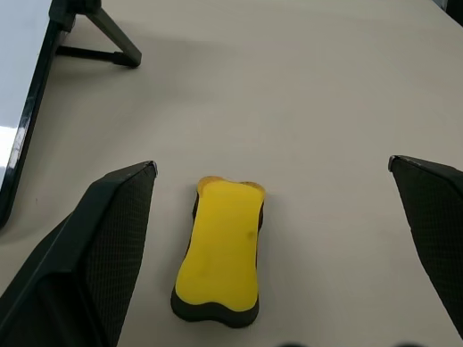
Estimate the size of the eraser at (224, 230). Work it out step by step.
Physical size: about 6.4 cm
Endpoints: (212, 321), (232, 181)
Size in pixels = sqrt((232 - 212)^2 + (321 - 181)^2) = 141 px
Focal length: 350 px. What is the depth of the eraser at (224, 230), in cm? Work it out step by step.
Distance = focal length * physical size / size in pixels = 350 * 6.4 / 141 = 15.9 cm
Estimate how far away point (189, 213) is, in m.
0.193
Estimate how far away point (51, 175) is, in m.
0.192
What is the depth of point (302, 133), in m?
0.254
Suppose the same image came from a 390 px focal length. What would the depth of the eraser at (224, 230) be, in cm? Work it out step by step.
Distance = focal length * physical size / size in pixels = 390 * 6.4 / 141 = 17.7 cm
